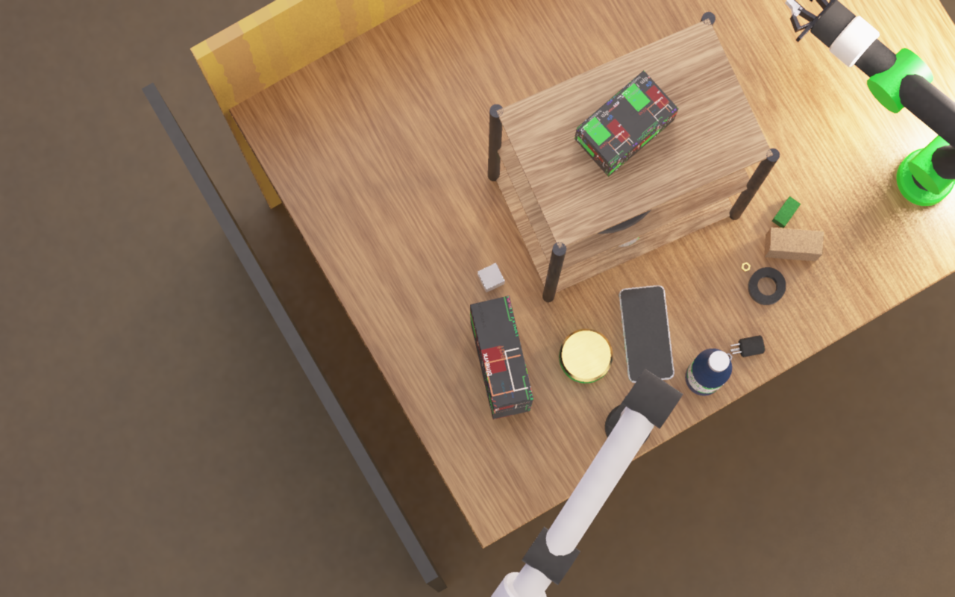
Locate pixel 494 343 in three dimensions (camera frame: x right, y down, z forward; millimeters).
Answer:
(25, 68, 3392)

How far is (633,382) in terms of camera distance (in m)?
3.589

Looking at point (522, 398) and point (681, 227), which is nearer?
point (522, 398)

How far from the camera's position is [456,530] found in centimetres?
442.8

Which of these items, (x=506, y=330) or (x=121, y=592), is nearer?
(x=506, y=330)

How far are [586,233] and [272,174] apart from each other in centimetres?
69.7

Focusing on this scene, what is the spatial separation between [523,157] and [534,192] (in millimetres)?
54

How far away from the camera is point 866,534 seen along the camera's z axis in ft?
14.527

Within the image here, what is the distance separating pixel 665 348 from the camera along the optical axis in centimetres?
359.5

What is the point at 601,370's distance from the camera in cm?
356.3

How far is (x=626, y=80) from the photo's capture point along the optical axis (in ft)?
10.445

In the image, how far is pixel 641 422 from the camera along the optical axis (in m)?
2.928

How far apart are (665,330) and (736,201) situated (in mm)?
238

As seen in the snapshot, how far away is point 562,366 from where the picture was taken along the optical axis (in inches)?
140.41

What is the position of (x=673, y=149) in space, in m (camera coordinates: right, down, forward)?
(0.276, -0.210, 3.169)

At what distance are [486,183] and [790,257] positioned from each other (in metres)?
0.505
